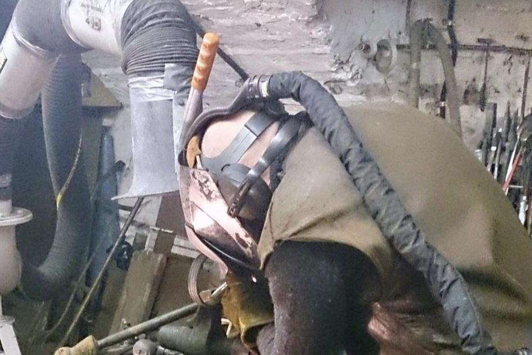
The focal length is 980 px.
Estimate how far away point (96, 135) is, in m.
3.713
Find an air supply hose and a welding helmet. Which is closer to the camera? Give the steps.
Air supply hose: at (61, 178), depth ≈ 306.7 cm
Welding helmet: at (231, 186), depth ≈ 175.9 cm
Depths: 175.9 < 306.7
Answer: welding helmet
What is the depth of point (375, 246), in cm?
160.9
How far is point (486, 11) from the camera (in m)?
2.528
